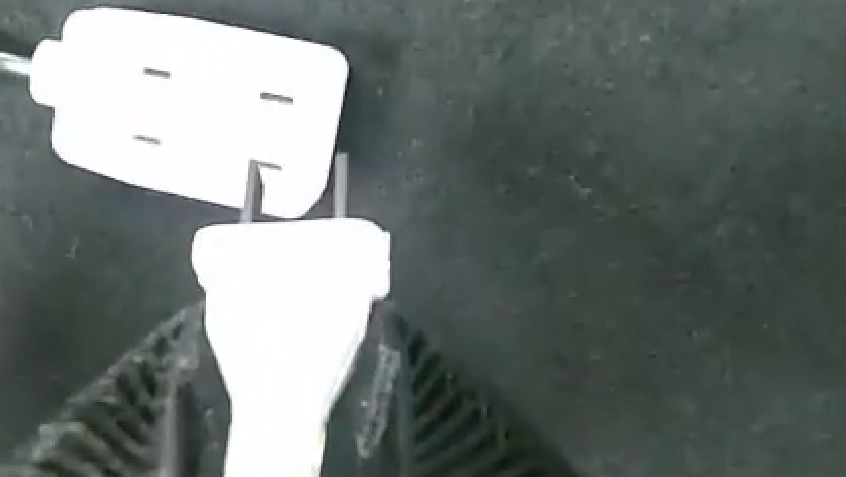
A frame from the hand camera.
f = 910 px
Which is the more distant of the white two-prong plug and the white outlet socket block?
the white outlet socket block

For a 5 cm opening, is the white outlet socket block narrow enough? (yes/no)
yes

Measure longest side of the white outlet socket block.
roughly 5.7 cm

